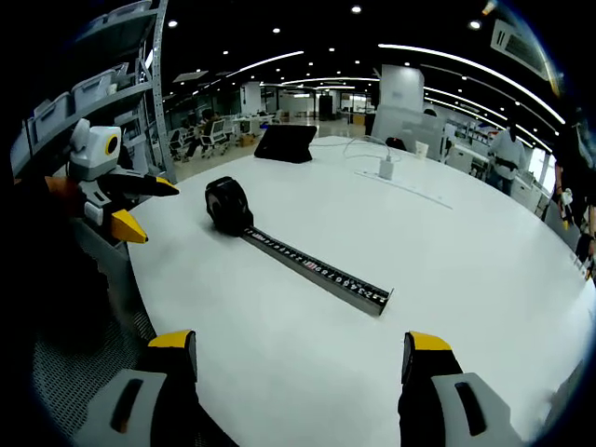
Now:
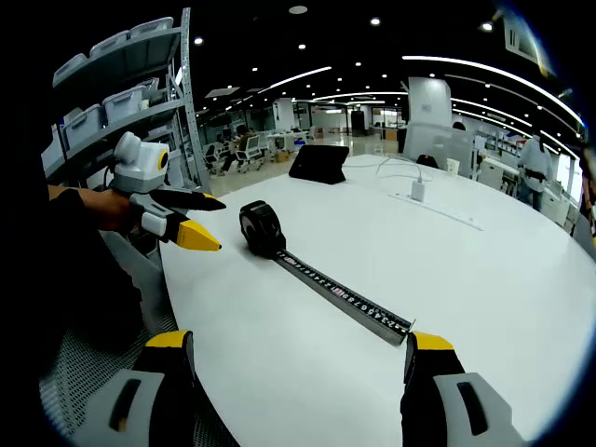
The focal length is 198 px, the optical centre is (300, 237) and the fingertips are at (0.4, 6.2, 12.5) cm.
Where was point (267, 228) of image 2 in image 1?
[234, 204]
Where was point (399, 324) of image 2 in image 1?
[377, 294]
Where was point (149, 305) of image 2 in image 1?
[117, 295]
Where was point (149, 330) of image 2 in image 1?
[119, 320]
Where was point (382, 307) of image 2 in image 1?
[357, 278]
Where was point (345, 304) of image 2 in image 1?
[319, 276]
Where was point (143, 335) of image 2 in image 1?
[112, 326]
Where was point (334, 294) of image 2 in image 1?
[307, 268]
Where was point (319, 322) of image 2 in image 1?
[293, 297]
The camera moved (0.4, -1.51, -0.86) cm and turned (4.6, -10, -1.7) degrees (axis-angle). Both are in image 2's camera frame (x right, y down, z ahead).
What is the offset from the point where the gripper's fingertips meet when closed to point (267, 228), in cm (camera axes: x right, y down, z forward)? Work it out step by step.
Match in image 1: (234, 204)
Lens distortion: small
Without the rotation = (234, 204) rotated by (-4.6, 10, 1.7) degrees = (272, 220)
Shift in y = 220 - 228 = -8 px, too small to triangulate
Depth by eye ≈ 31.0 cm
Right of the camera = (x - centre x) × depth / focal length = (267 - 300) × 31.0 / 198 = -5.2 cm
Down from the camera = (y - centre y) × depth / focal length = (228 - 237) × 31.0 / 198 = -1.4 cm
From the fingertips = (right, down, depth) - fingertips = (-5.2, -1.4, 31.0) - (0.4, 6.2, 12.5) = (-5.6, -7.6, 18.5) cm
Between the fingers? no
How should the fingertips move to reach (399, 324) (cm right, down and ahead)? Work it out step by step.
Match in image 1: (377, 294)
Lens distortion: too large to triangulate
Depth by eye ≈ 18.3 cm
Right of the camera ≈ 11.0 cm
Down from the camera ≈ 9.6 cm
From the fingertips = (right, down, depth) - fingertips = (11.0, 9.6, 18.3) - (0.4, 6.2, 12.5) = (10.6, 3.4, 5.8) cm
Between the fingers? no
